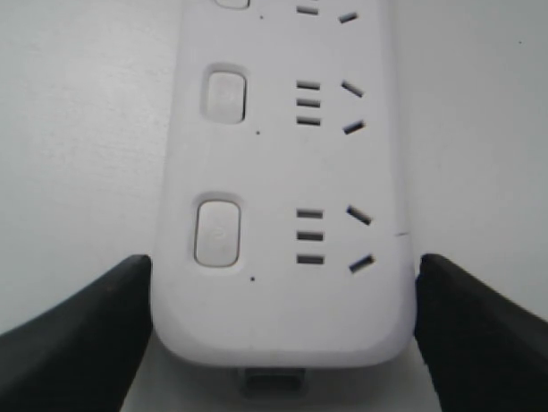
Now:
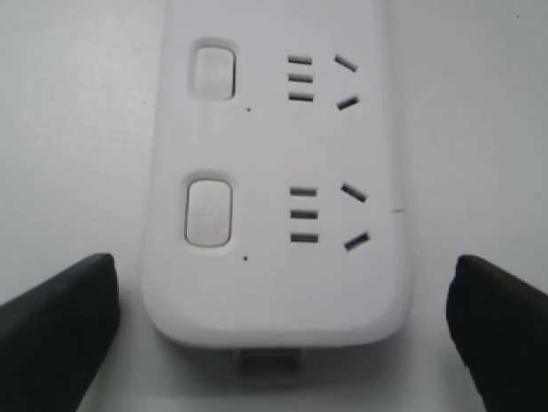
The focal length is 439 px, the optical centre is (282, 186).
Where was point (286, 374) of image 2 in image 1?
[290, 394]
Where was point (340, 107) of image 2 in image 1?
[346, 131]
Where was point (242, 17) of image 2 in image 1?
[253, 43]
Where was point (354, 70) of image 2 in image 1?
[360, 95]
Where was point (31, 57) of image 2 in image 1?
[49, 78]
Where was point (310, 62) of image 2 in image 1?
[318, 87]
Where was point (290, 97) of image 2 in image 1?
[297, 121]
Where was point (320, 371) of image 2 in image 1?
[323, 391]
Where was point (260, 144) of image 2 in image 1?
[268, 167]
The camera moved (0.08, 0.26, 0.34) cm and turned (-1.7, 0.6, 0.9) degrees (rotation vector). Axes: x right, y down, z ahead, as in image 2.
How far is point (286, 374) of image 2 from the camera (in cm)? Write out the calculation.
Match in image 1: (290, 394)
Lens distortion: small
Without the rotation = (290, 394) rotated by (1.7, -0.6, -0.9) degrees = (288, 378)
Parallax in y = 378 - 374 = 4 px, too small to triangulate
Depth by eye ≈ 12.8 cm
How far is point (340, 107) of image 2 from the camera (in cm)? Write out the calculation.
Match in image 1: (346, 131)
Lens distortion: small
Without the rotation = (346, 131) rotated by (1.7, -0.6, -0.9) degrees = (341, 117)
Parallax in y = 117 - 107 = 10 px
Pixels from centre = 117 - 186 = -69 px
Depth = (focal length · move down - pixels from centre · move ahead) / parallax = (439 · 0.26 - (-69) · 0.34) / 10 = (114.14 - (-23.46)) / 10 = 137.6 / 10 = 13.8 cm
